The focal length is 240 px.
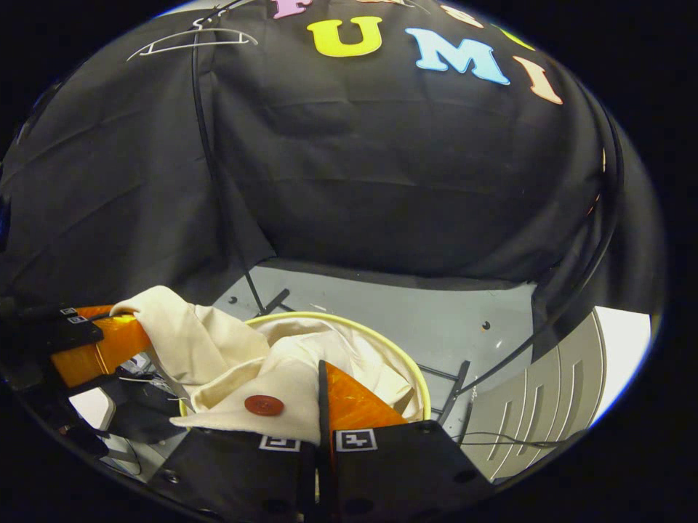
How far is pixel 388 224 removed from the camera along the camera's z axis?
89.2 cm

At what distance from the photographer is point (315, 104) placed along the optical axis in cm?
60.0

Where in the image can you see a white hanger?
(191,43)

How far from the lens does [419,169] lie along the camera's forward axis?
2.334ft

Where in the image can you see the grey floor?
[431,312]

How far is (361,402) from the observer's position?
0.098m

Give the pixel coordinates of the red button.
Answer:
(265,404)

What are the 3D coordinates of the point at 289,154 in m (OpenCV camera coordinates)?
(-0.202, -0.447, 0.748)

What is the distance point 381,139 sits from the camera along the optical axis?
2.167ft

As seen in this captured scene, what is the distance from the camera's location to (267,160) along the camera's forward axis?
2.539 ft

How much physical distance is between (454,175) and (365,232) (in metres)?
0.440

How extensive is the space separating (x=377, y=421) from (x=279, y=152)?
897 millimetres

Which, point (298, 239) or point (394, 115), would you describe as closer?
point (394, 115)

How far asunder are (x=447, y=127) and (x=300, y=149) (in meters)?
0.515

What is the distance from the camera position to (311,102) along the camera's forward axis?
23.44 inches

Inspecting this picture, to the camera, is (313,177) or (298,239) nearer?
(313,177)

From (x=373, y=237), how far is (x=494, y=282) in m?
0.631

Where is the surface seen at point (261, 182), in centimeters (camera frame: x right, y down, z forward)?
(-34.6, -37.0, 85.0)

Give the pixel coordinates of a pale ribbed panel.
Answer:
(540, 414)

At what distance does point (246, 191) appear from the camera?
0.890 m
